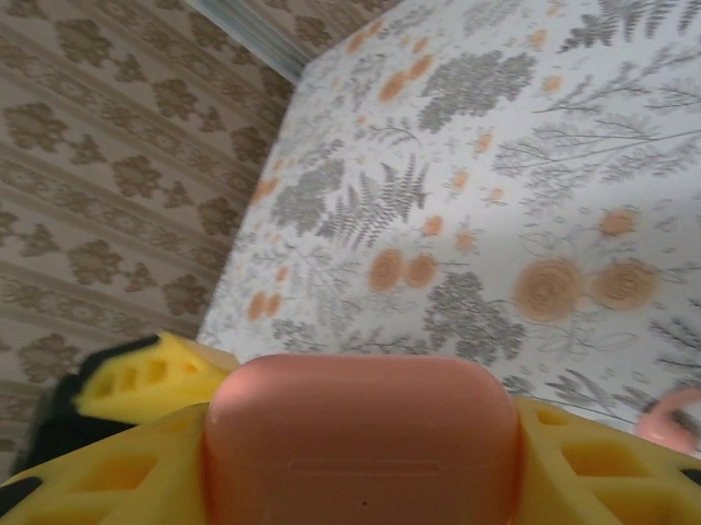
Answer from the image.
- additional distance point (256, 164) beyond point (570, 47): 45.1 centimeters
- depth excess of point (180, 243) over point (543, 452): 61.5 centimeters
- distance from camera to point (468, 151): 35.6 centimeters
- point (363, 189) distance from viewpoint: 45.2 centimeters
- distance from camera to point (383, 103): 49.2 centimeters
